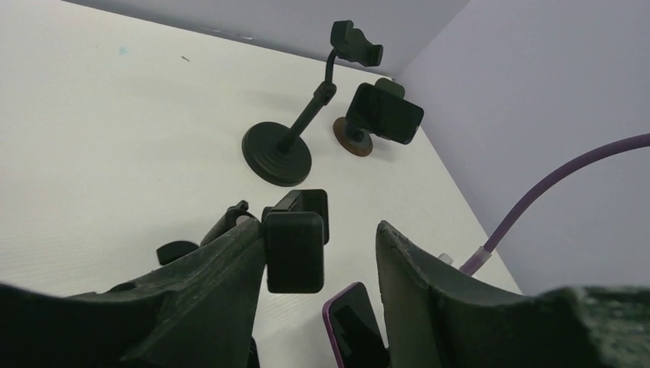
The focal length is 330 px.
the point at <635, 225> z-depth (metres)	0.60
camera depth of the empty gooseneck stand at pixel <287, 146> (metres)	0.49
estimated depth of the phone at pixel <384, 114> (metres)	0.58
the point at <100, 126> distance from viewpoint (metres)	0.38
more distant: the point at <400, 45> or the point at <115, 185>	point at <400, 45>
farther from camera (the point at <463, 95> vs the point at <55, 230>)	point at <463, 95>
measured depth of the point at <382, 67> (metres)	0.89
